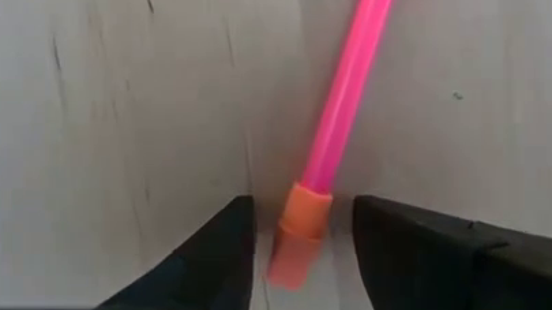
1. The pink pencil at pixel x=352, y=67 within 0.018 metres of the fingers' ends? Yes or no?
no
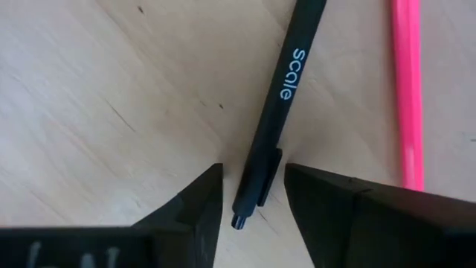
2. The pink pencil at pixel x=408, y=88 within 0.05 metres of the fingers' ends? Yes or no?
no
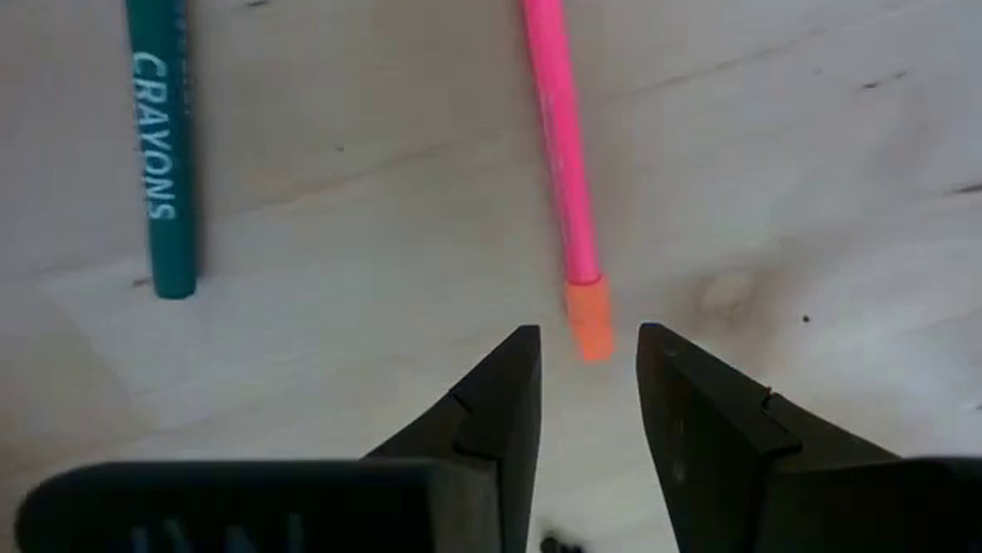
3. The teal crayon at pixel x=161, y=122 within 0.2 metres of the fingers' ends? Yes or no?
yes
